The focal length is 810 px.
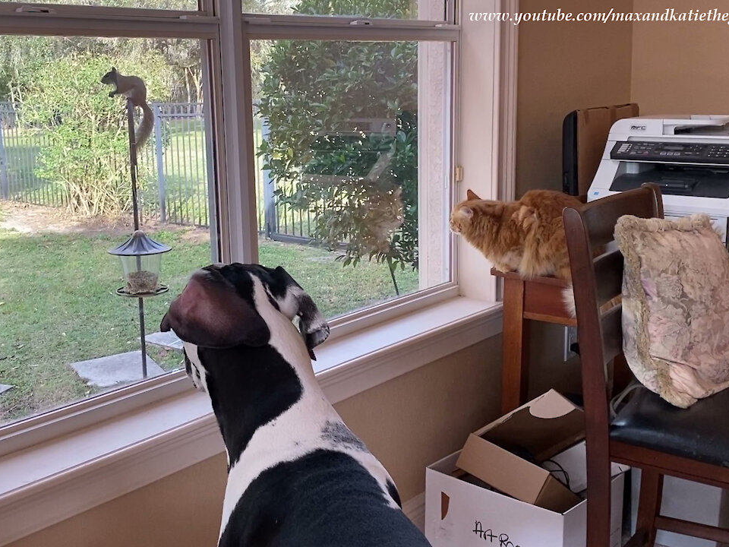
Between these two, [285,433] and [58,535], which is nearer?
[285,433]

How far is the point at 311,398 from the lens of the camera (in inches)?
47.4

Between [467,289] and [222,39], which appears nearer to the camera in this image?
[222,39]

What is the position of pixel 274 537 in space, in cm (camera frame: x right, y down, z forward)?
(-12, 34, 105)

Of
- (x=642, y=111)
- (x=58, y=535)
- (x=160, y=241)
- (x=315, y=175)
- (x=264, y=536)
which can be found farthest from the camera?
(x=642, y=111)

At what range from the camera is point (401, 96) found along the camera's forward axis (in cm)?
223

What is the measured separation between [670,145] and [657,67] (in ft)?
2.99

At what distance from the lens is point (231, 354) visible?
1177 millimetres

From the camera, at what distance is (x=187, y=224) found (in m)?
1.71

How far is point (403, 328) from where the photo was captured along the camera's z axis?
2.17 m

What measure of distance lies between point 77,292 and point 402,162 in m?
1.05

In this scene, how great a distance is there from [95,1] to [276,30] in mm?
447

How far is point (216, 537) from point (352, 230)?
2.88ft

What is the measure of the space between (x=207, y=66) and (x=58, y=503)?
0.91m

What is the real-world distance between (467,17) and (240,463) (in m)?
1.62

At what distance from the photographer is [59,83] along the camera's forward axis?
1457 mm

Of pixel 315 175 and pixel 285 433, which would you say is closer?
pixel 285 433

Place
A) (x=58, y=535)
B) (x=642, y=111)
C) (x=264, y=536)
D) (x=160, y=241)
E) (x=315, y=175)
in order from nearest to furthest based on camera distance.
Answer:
(x=264, y=536) < (x=58, y=535) < (x=160, y=241) < (x=315, y=175) < (x=642, y=111)

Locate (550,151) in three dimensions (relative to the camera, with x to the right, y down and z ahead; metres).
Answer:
(0.61, -0.40, 2.64)

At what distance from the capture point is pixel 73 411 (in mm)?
1509

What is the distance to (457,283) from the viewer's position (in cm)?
250

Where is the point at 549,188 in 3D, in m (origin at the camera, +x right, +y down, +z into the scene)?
(0.62, -0.28, 2.68)

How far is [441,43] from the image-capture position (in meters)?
2.34
